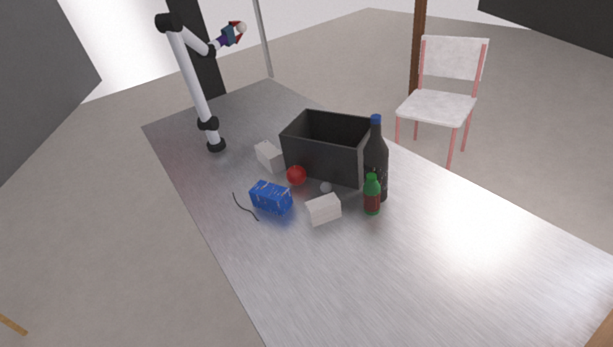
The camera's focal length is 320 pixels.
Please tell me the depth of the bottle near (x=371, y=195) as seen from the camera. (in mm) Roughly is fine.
940 millimeters
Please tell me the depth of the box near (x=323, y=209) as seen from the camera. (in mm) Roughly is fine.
958 millimeters
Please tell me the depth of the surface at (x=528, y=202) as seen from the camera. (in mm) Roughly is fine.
1999 millimeters
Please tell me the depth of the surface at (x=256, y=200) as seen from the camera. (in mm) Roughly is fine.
1063 millimeters
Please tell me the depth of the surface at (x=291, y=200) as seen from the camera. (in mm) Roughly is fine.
1069 millimeters
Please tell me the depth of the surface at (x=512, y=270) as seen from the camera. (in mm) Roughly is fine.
792 millimeters
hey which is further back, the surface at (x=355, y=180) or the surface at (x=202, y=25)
The surface at (x=202, y=25)
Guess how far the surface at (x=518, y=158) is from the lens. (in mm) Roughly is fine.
2328 millimeters
